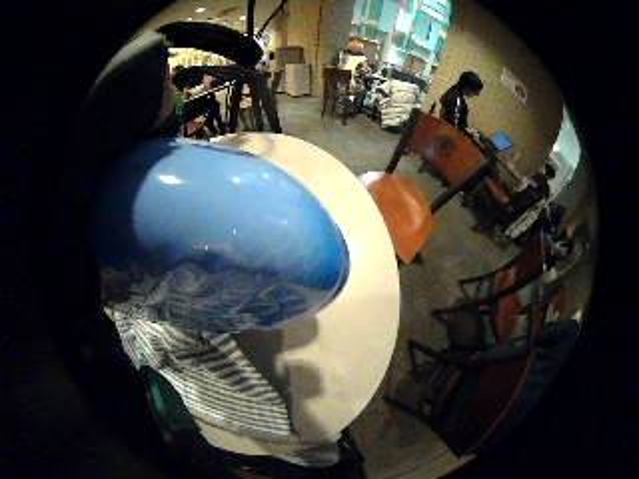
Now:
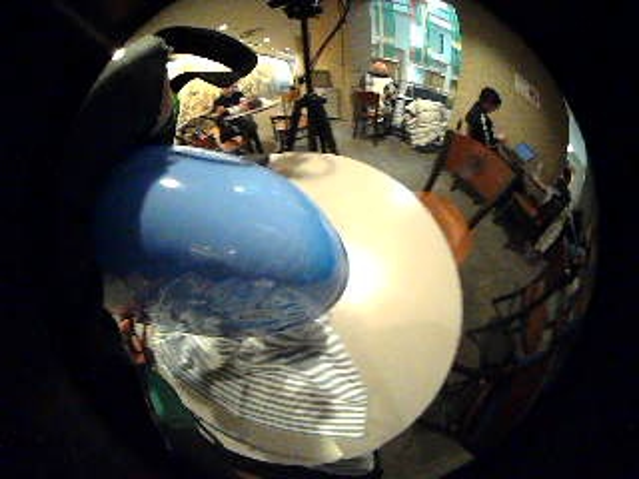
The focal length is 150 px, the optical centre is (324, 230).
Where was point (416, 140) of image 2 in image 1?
[387, 120]
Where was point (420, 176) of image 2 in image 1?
[386, 156]
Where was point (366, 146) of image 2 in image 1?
[335, 125]
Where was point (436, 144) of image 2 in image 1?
[406, 125]
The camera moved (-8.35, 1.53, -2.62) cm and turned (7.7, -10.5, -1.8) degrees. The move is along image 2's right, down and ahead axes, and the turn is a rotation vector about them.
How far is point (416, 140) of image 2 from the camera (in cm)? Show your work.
In image 1: (387, 120)
Lens distortion: too large to triangulate
Depth by eye ≈ 201.3 cm
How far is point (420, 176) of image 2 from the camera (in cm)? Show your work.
In image 1: (386, 156)
Lens distortion: too large to triangulate
Depth by eye ≈ 166.7 cm
